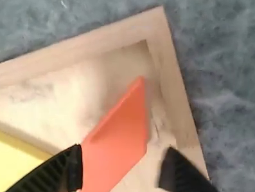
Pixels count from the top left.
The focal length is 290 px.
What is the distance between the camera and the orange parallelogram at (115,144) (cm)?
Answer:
~13 cm
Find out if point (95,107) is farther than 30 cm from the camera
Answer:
no
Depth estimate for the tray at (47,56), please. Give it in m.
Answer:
~0.12 m
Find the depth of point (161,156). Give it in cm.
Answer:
~14 cm
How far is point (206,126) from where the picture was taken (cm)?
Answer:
~14 cm
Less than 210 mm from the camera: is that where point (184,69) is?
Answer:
yes
